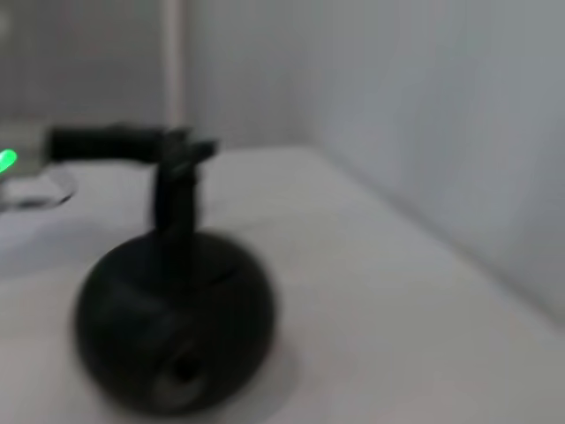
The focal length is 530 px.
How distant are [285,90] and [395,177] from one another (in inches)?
12.93

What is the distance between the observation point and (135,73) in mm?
1452

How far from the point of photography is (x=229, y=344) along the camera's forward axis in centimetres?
31.7

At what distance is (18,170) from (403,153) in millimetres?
404

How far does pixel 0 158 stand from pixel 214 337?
30.6 centimetres

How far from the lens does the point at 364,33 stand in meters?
0.668

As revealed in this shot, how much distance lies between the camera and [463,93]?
0.522 metres

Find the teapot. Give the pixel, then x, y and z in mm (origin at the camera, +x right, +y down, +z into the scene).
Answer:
(175, 328), at (-64, 65, 301)

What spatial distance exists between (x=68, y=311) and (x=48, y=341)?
0.039 metres

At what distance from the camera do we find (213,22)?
3.913 feet

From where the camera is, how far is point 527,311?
18.86 inches

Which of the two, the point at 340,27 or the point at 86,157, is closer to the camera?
the point at 86,157

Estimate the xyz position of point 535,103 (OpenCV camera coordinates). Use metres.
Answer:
(0.204, -0.090, 0.446)

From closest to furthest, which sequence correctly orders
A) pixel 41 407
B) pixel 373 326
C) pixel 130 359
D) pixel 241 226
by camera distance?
pixel 130 359, pixel 41 407, pixel 373 326, pixel 241 226

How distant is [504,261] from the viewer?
19.76 inches

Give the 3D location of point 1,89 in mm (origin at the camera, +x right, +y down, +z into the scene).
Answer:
(-714, -307, 1341)

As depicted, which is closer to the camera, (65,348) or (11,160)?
(65,348)

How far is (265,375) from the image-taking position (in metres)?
0.386
